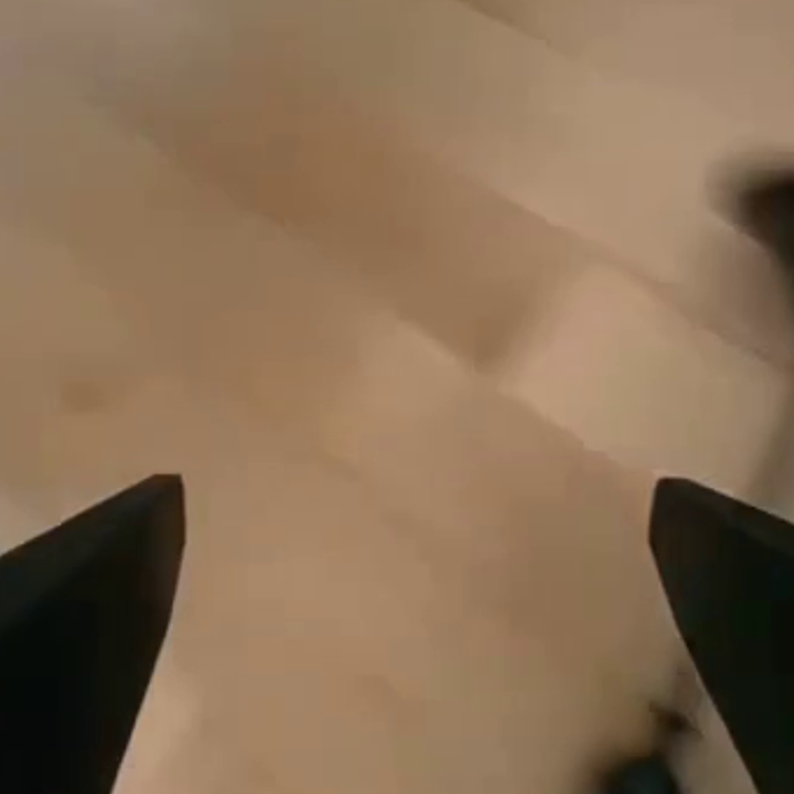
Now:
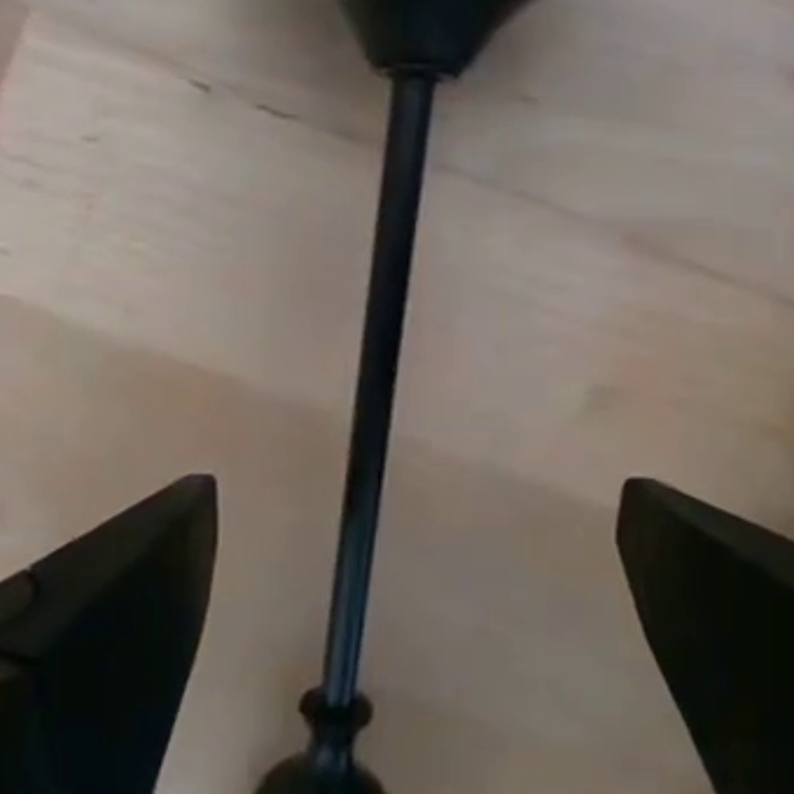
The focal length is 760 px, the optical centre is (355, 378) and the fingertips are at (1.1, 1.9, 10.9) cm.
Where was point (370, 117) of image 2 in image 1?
[780, 346]
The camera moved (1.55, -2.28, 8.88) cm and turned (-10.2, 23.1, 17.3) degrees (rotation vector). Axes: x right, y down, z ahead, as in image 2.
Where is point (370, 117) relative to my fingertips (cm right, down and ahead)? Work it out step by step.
Same point in image 1: (780, 346)
Lens distortion: too large to triangulate
Depth by eye ≈ 12.8 cm
Right of the camera = (x - centre x) * depth / focal length = (370 - 355) * 12.8 / 760 = 0.3 cm
Down from the camera = (y - centre y) * depth / focal length = (117 - 378) * 12.8 / 760 = -4.4 cm
From the fingertips = (right, down, depth) - fingertips = (0.3, -4.4, 12.8) - (1.1, 1.9, 10.9) = (-0.8, -6.3, 1.9) cm
If I closed now, would that point be between the fingertips? no
